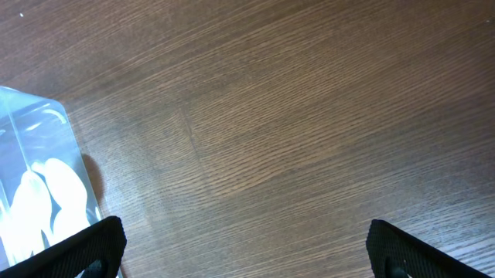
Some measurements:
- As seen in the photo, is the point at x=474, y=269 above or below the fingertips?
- below
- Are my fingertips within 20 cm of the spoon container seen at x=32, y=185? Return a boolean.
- false
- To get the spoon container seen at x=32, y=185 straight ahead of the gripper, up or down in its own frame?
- down
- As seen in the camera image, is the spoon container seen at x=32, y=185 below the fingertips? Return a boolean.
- false
